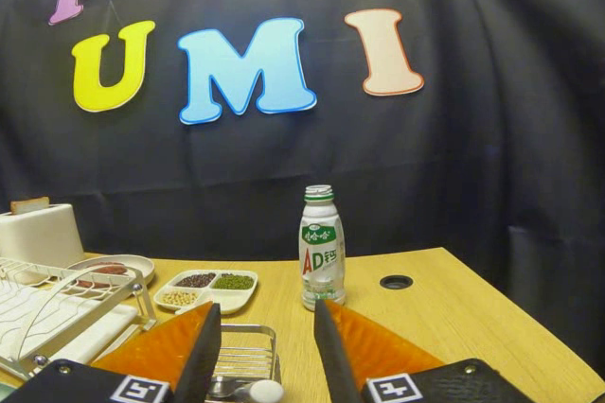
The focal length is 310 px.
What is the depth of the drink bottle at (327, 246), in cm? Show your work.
Real span ≈ 6.0 cm
Edges: (298, 247), (344, 246)
Span in pixels = √((344 - 298)² + (247 - 246)²) = 46 px
Depth = focal length · real span / span in pixels = 310 · 6.0 / 46 = 40.4 cm
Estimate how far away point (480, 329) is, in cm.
27.3
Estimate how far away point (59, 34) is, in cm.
79.6
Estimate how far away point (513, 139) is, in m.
0.598
